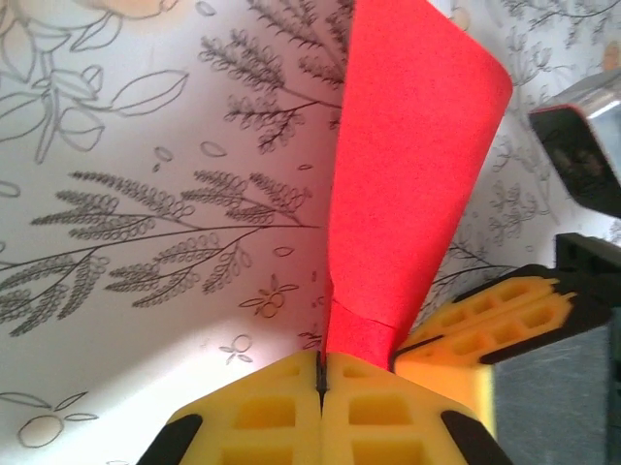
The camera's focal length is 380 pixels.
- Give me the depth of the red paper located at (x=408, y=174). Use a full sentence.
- From the lens, the red paper located at (x=408, y=174) is about 13.5cm away.
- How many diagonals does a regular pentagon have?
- Five diagonals
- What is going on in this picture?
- Yellow gripper fingers are at the end of a folded red piece of material, over a white surface printed with leafy branches.
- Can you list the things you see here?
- I can see a folded red sheet, yellow and black gripper fingers, a white surface with plant drawings, and a grey and black object at the right edge.
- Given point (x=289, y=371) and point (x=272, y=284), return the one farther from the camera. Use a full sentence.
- Between point (x=289, y=371) and point (x=272, y=284), the object deeper in the scene is point (x=272, y=284).
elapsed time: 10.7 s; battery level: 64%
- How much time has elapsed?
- The elapsed time is 10.7 seconds.
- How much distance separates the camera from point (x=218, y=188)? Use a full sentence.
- The estimated depth of point (x=218, y=188) from the camera is 10.7cm.
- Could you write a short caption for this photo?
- A folded red piece meets a yellow gripper above a botanical print.
